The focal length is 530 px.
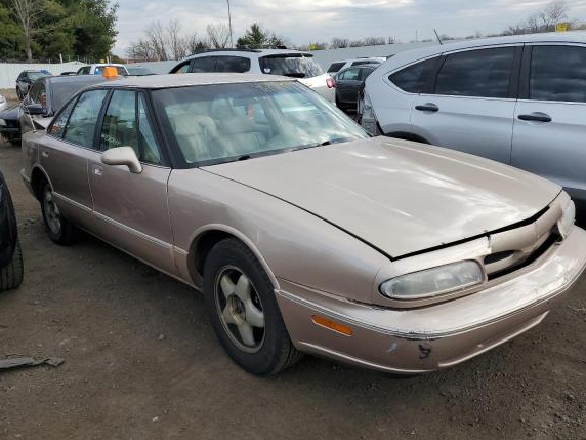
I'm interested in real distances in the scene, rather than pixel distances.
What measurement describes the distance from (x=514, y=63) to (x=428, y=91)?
810mm

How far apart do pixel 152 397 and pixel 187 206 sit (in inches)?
39.9

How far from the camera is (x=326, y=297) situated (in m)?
2.23

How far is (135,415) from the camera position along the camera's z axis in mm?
2547

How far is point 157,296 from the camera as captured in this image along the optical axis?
3.83 meters

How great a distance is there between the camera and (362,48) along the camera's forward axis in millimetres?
36676

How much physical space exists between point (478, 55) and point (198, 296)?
315cm

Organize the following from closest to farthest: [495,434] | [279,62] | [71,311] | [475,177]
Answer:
[495,434] → [475,177] → [71,311] → [279,62]

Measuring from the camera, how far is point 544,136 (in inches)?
163

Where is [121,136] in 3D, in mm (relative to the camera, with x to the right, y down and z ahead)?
(-1180, -570, 3647)

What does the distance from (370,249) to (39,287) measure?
3.01 meters

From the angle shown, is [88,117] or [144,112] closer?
[144,112]

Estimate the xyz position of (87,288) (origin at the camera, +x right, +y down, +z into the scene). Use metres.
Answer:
(-1.57, 0.52, 4.04)

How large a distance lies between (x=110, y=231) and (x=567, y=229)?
2970 millimetres

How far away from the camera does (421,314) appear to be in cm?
210

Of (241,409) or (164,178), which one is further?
(164,178)

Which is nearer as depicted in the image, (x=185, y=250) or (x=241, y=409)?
(x=241, y=409)

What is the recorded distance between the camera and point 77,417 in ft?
8.40

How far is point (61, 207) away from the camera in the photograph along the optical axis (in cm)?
456

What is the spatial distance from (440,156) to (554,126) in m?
1.35

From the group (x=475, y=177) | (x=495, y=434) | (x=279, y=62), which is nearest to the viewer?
(x=495, y=434)

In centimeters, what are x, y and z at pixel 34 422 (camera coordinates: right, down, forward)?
(-125, 98, 255)

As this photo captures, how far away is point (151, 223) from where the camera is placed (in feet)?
10.8
